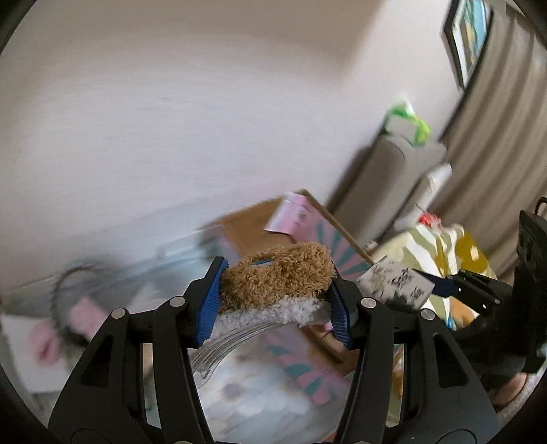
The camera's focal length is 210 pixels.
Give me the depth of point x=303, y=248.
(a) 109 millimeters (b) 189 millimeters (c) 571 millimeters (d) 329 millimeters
a
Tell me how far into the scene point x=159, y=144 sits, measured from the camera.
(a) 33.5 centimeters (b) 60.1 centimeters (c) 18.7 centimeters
c
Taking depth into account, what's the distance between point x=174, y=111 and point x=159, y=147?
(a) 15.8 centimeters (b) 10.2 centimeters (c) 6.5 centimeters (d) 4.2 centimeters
d
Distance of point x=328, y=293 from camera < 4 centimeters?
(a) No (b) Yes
a
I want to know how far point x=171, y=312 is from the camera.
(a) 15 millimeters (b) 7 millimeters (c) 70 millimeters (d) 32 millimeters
c
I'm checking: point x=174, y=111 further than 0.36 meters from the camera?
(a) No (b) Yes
a
